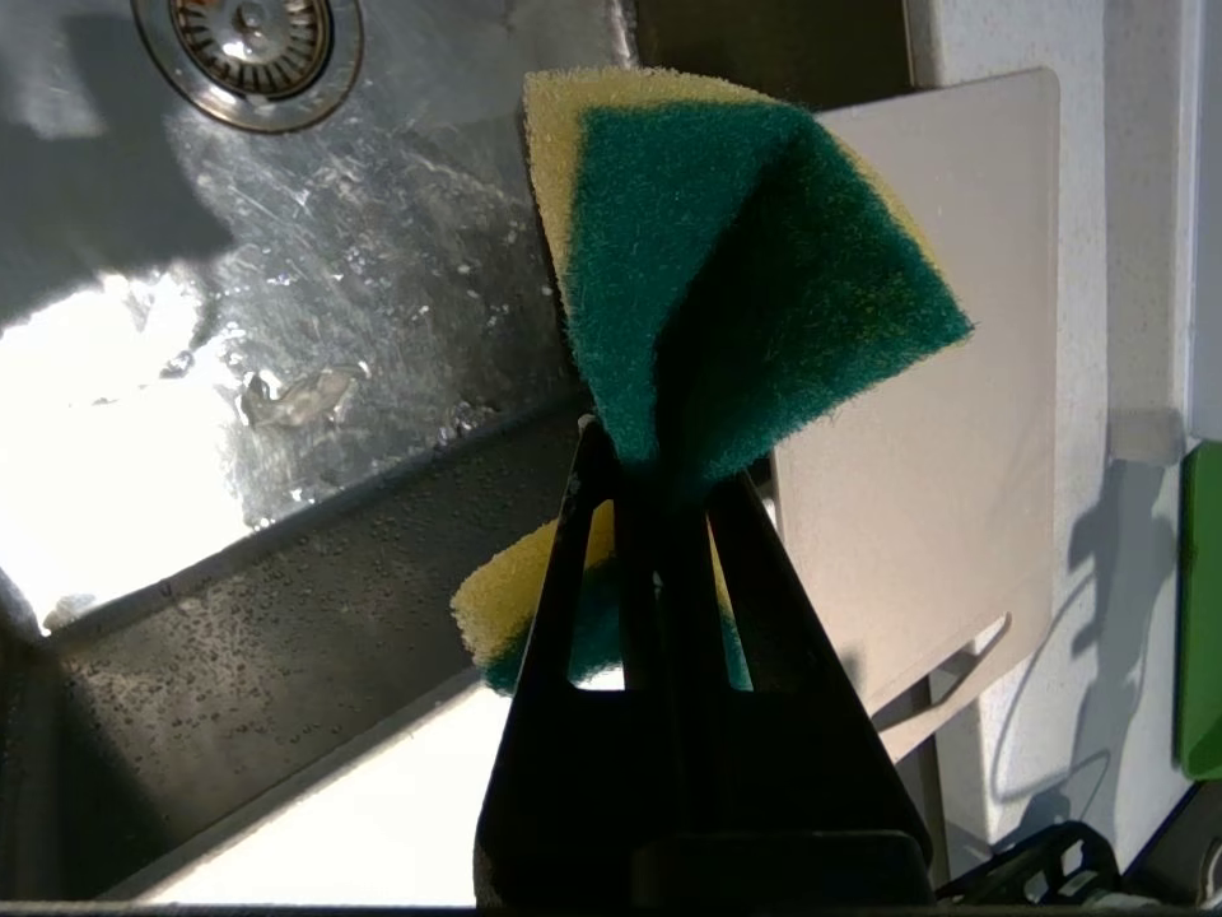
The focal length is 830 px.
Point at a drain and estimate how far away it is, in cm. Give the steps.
Position in the image: (257, 59)
Endpoints: (159, 66), (358, 66)
Size in the image = 358 - 159 = 199 px
Real size ≈ 10.3 cm
Depth = focal length × real size / size in the image = 830 × 10.3 / 199 = 43.0 cm
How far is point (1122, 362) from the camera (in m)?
0.558
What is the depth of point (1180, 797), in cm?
80.7
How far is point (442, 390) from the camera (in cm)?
52.9
